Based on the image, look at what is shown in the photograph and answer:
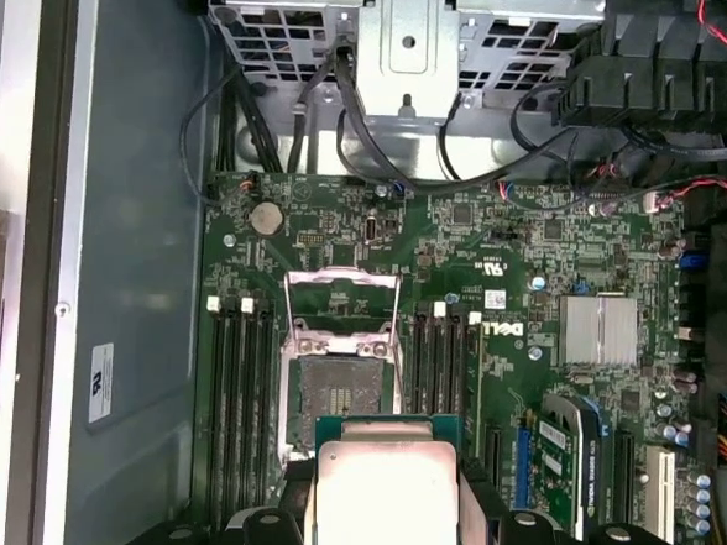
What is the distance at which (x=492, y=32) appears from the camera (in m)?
0.26

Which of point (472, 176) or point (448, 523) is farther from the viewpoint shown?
point (472, 176)

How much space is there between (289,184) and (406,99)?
10.7 cm

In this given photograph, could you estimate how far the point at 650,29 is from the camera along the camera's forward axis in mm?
237

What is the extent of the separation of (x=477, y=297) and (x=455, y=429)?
0.16 metres

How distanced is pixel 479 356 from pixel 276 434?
0.442 feet

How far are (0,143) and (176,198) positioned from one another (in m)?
0.17

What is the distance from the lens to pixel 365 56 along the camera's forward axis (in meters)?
0.23

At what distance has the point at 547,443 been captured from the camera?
0.874 ft

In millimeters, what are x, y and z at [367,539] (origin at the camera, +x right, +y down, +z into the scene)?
(1, 80, 145)

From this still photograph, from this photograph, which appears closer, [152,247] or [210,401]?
[152,247]

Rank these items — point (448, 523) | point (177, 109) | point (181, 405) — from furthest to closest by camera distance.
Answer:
point (181, 405) → point (177, 109) → point (448, 523)

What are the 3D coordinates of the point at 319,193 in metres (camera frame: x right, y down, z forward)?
(-0.028, -0.050, 0.312)

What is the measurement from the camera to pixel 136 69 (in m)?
0.20

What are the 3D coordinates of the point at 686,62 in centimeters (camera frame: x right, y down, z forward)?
(15.9, -10.3, 24.1)

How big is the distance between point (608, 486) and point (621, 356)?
0.268 ft

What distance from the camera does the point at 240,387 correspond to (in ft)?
0.99

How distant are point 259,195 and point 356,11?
12.4 cm

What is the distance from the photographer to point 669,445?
0.30 metres

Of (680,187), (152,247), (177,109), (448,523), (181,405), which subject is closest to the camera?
(448,523)

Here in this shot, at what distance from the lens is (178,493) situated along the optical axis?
0.963 feet

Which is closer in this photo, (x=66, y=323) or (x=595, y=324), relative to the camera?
(x=66, y=323)

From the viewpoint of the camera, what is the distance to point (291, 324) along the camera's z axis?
0.30 metres
